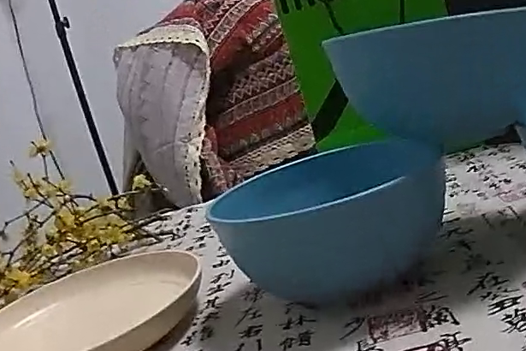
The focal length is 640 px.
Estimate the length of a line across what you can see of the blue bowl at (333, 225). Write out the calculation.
Actual size ≈ 12.8 cm
Edges: (234, 260), (444, 187)
Size in the image = √((444 − 234)² + (260 − 187)²) = 222 px
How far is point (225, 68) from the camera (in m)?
1.193
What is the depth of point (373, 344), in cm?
33.0
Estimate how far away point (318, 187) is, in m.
0.469
